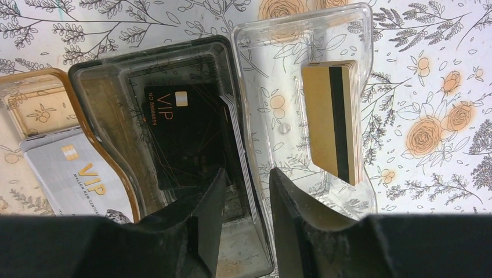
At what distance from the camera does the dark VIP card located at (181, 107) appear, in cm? About 18.9 centimetres.
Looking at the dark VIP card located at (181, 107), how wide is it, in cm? Close to 5.5 centimetres.
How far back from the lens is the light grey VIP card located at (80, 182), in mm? Estimated at 189 millimetres.
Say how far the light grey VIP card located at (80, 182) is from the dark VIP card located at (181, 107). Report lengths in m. The distance is about 0.096 metres.
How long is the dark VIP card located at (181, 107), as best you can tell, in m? My estimate is 0.084 metres.
